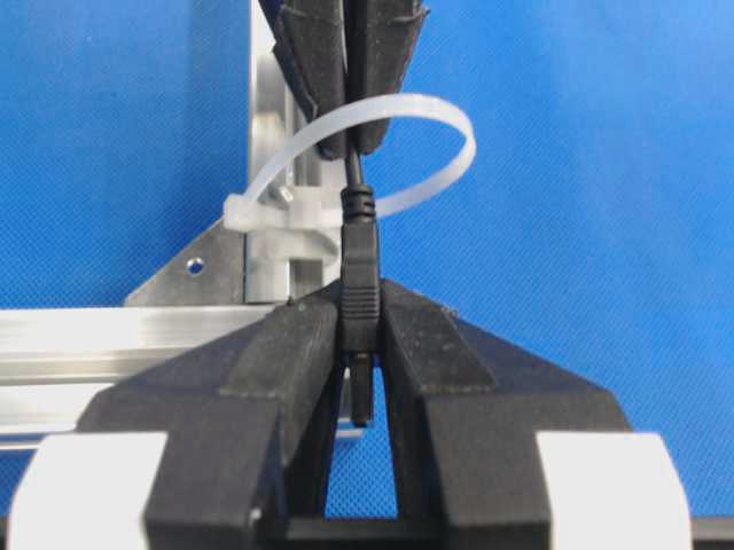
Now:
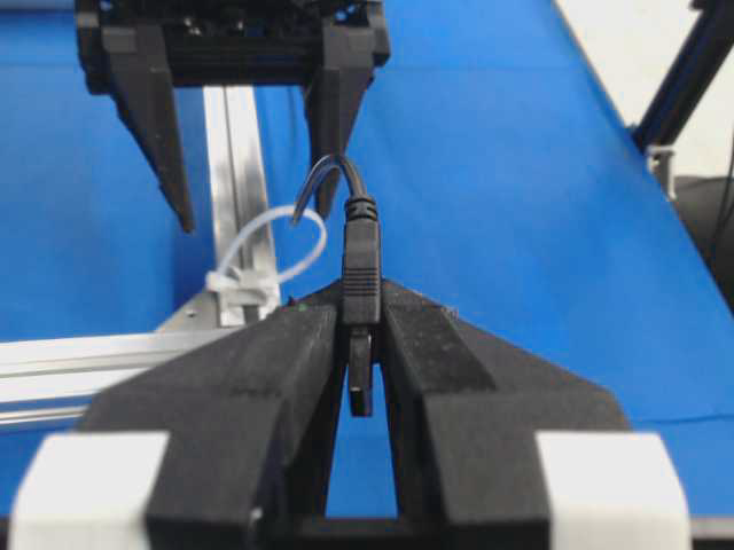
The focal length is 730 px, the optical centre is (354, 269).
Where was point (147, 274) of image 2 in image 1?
[135, 166]
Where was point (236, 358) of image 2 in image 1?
on the gripper
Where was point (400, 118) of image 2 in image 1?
out of view
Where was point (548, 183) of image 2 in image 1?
out of view
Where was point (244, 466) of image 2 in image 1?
on the gripper
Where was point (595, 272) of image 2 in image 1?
out of view
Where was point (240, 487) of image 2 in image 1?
on the gripper
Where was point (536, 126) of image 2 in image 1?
out of view
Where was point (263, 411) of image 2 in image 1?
on the gripper
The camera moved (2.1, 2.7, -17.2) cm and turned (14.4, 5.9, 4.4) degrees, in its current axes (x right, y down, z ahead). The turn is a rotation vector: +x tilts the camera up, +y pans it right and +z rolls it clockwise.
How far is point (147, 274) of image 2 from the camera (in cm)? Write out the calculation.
Match in image 1: (135, 166)
Lens distortion: small
Without the rotation = (135, 166) rotated by (-14.4, -5.9, -4.4) degrees = (50, 371)
Shift in x = 50 - 147 = -97 px
Pixels from centre = 50 - 354 = -304 px
Depth = (focal length · move right - pixels from centre · move ahead) / shift = (730 · 2.1 - (-304) · (-17.2)) / (-97) = (1533 - 5228.8) / (-97) = -3695.8 / (-97) = 38.1 cm
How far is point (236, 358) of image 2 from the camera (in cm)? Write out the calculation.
Match in image 1: it moves with the camera, so can't triangulate
Estimated depth ≈ 9.3 cm
